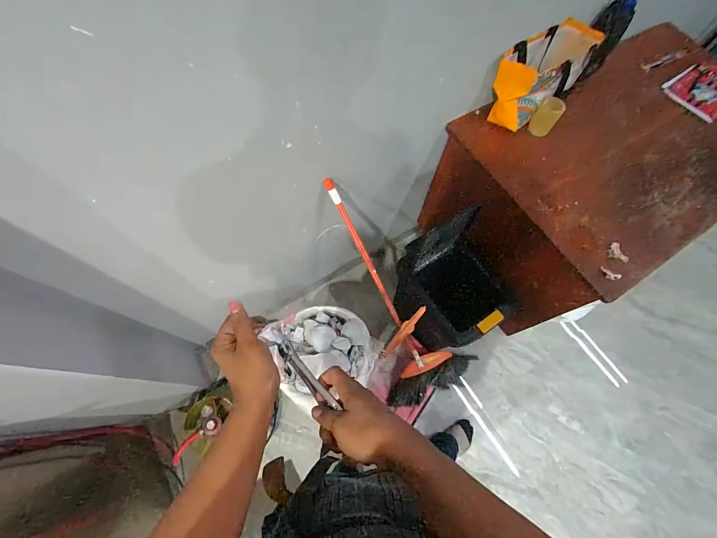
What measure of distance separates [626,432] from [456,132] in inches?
52.96

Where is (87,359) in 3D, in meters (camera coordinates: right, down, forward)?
(-0.606, 0.202, 0.749)

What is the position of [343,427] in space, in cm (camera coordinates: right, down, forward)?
(-1.7, 17.5, 36.6)

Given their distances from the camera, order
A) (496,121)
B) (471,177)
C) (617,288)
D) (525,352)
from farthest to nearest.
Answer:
(525,352), (471,177), (496,121), (617,288)

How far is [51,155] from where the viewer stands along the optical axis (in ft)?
1.999

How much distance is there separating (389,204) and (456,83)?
17.29 inches

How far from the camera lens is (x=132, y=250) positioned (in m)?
0.799

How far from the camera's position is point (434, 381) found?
4.376 ft

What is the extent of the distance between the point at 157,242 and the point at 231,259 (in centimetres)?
20.2

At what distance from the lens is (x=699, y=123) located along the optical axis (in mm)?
1007

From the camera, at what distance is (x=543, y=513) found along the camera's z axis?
1181 millimetres

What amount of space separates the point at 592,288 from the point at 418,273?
0.515 metres

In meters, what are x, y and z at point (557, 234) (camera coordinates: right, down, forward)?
(0.534, -0.095, 0.868)

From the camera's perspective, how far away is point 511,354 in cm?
136.4

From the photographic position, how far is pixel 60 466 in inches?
35.91

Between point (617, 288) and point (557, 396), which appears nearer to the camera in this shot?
point (617, 288)

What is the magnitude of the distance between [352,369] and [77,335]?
0.700m

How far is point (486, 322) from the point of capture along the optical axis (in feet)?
3.335

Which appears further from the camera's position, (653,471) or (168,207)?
(653,471)

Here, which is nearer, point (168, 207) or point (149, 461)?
point (168, 207)

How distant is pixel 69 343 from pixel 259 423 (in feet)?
1.882

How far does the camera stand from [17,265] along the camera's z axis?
2.009 ft

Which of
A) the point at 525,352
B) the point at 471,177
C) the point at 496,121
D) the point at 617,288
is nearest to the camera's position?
the point at 617,288
